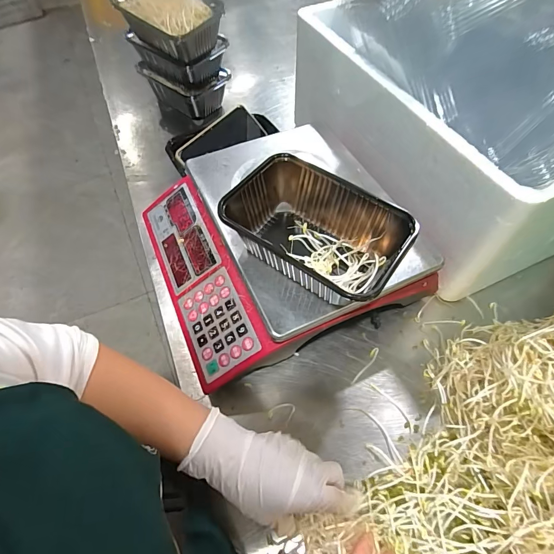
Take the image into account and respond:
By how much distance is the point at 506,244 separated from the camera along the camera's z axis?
0.382 metres

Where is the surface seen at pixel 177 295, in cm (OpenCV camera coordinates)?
(-12.9, 2.4, 46.1)

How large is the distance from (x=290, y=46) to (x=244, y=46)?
0.458 feet

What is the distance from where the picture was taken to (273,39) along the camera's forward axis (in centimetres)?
93.5

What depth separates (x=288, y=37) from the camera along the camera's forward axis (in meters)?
0.909

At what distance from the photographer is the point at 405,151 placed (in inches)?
17.74

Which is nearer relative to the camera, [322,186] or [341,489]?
[341,489]

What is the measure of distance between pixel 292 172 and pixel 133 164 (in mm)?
405

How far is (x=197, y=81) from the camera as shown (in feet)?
2.255

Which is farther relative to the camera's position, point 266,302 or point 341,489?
point 266,302

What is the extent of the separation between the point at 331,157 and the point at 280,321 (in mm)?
267

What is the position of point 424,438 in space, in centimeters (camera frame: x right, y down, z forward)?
(16.5, 18.1, 39.8)

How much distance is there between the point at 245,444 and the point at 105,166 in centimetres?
208.9

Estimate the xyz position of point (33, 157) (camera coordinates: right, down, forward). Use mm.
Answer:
(-1422, -694, 2064)

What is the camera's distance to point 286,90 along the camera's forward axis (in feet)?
2.582

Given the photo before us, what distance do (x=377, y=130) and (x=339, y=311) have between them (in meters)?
0.280

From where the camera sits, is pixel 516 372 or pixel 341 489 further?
pixel 516 372

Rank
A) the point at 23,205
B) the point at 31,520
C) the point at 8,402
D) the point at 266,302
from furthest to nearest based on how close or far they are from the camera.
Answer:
the point at 23,205 → the point at 266,302 → the point at 8,402 → the point at 31,520

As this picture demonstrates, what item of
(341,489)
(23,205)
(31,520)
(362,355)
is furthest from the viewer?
(23,205)

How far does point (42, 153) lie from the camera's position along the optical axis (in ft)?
6.866

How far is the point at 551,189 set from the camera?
33.6cm

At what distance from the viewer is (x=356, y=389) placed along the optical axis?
1.410 ft

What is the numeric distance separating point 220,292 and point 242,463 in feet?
0.632
